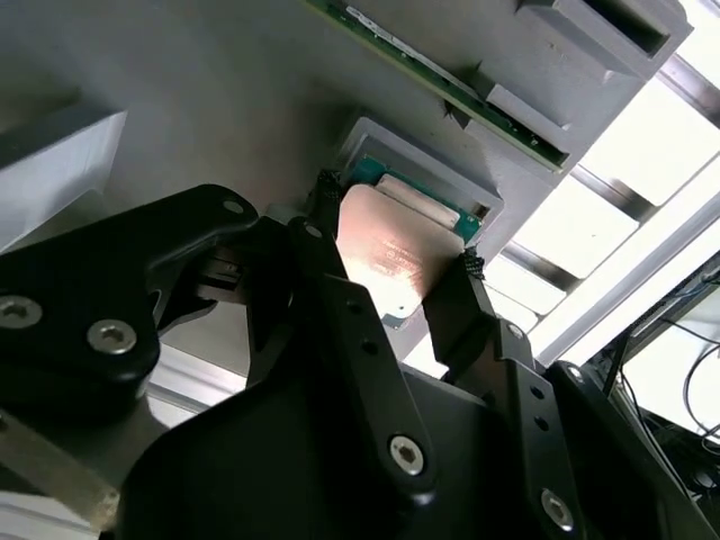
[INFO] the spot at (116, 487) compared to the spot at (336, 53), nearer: The spot at (116, 487)
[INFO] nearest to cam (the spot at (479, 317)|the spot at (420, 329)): The spot at (479, 317)
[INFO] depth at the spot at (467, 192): 14.9 centimetres
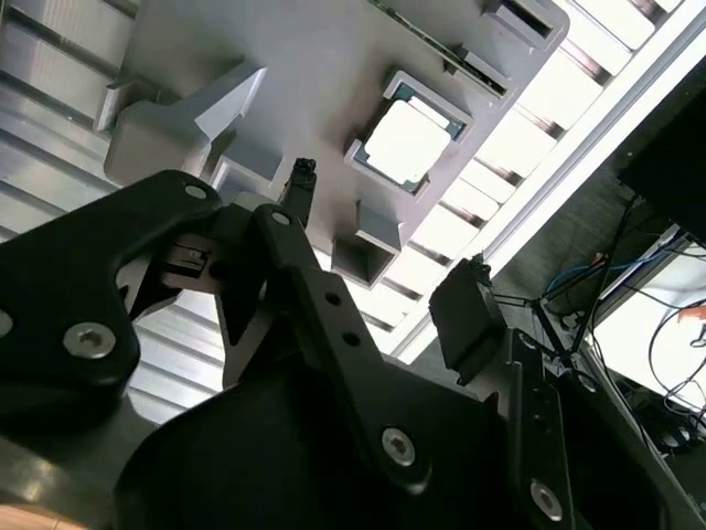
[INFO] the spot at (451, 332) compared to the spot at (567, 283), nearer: The spot at (451, 332)
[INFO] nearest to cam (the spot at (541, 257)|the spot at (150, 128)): The spot at (150, 128)
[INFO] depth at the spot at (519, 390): 9.0 centimetres
